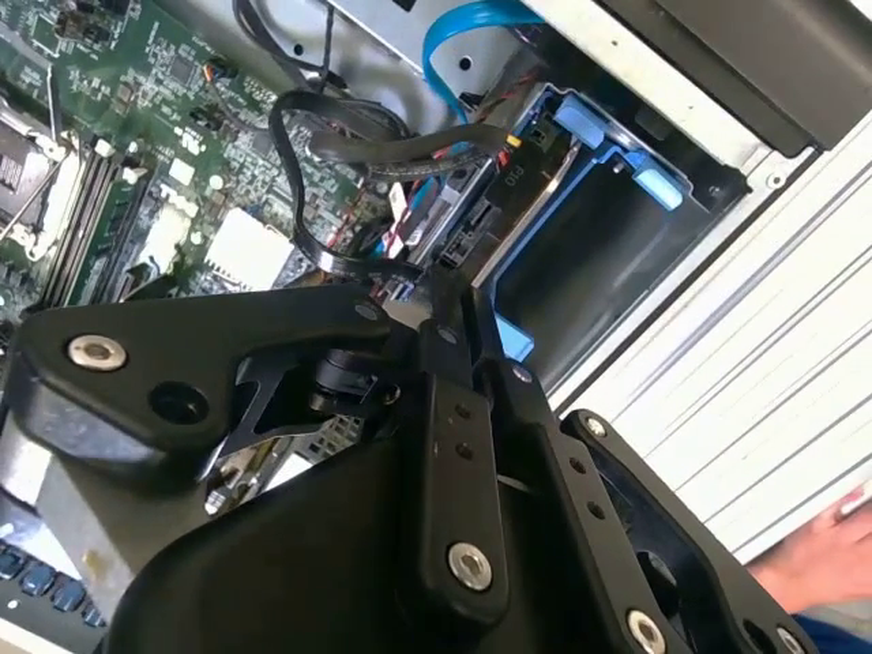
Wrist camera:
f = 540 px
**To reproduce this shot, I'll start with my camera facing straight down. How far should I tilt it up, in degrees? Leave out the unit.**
25

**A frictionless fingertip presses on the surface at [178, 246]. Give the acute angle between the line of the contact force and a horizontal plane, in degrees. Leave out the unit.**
88

